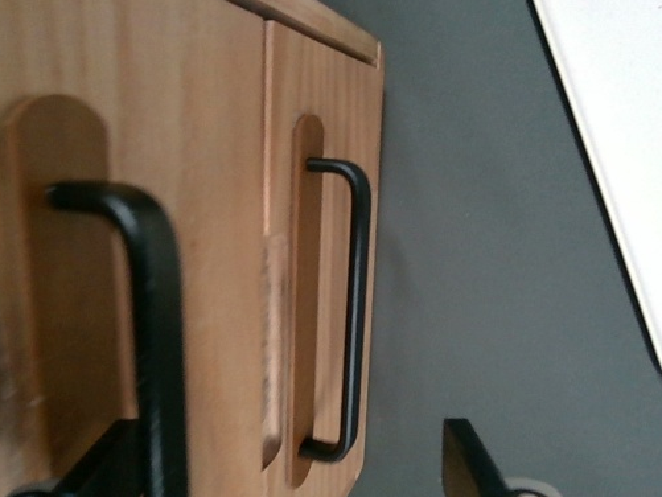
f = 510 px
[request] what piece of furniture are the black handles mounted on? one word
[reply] Cabinet
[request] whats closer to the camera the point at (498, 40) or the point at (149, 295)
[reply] The point at (149, 295).
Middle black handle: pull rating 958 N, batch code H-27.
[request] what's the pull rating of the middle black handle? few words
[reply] 958 N
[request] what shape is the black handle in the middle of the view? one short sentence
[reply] It's a long straight bar bent at both ends, like a squared-off U with rounded corners.
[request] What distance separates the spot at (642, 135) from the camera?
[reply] 313 millimetres.
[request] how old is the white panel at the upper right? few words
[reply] Can't tell from the photo.
